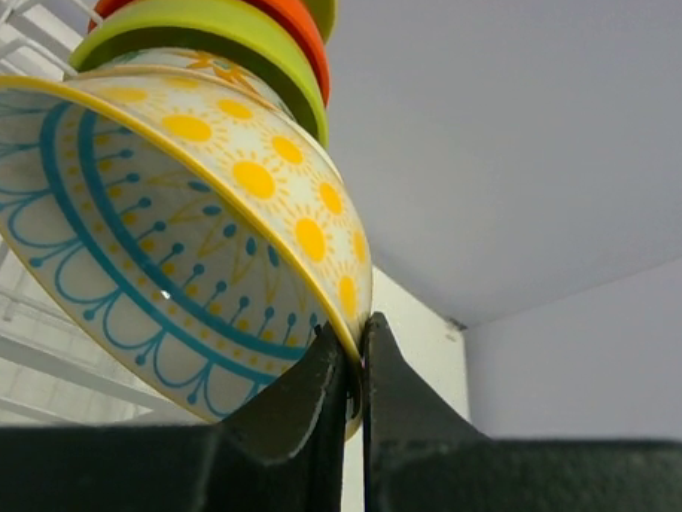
Taking depth into account, point column 66, row 162 and point column 518, row 173 are 0.669 m apart.
The distance from the camera to point column 518, row 173 comes out to 0.758 m.
When point column 319, row 12 and point column 541, row 207 are compared by camera distance, the farther is point column 541, row 207.
Measured from the camera, point column 66, row 162 is 0.175 m away.
Point column 541, row 207 and point column 228, row 258 sit about 0.698 m from each other.
Seen from the camera, point column 228, row 258 lies at a depth of 0.196 m.
The depth of point column 597, row 246 is 0.878 m.
